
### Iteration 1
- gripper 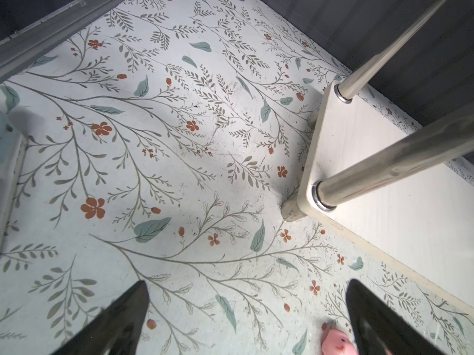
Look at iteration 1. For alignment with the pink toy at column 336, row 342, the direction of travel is right.

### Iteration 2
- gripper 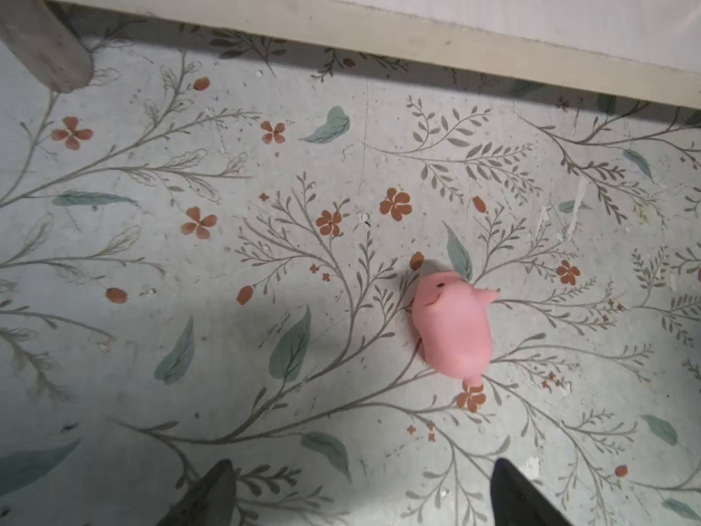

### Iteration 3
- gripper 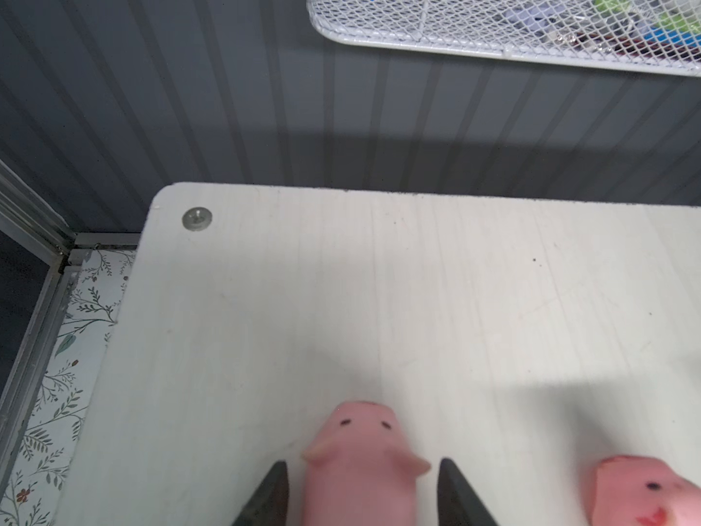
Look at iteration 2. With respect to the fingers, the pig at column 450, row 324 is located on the right.
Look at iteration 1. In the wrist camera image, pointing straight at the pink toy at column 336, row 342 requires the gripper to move down.
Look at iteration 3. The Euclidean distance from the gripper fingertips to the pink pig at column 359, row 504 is 1.8 centimetres.
